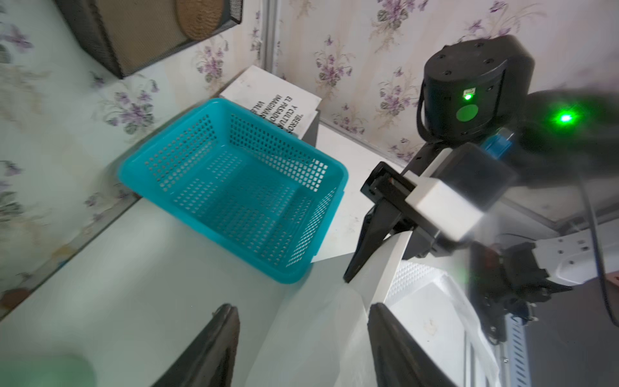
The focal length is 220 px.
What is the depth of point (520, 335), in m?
0.46
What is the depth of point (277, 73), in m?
0.74
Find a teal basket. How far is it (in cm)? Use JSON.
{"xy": [252, 187], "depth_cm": 50.6}
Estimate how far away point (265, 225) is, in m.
0.46
